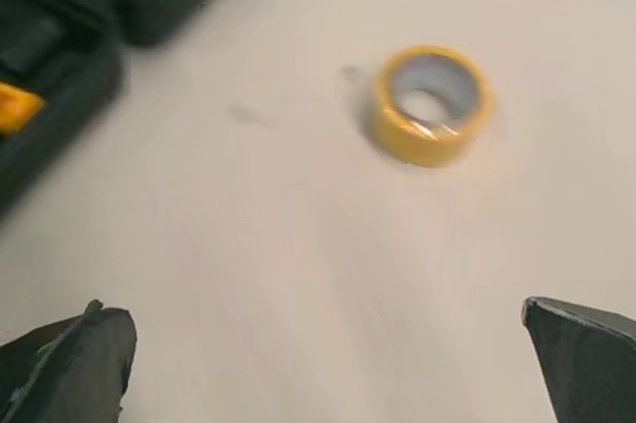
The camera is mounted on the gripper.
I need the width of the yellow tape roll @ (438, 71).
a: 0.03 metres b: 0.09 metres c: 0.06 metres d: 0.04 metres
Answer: d
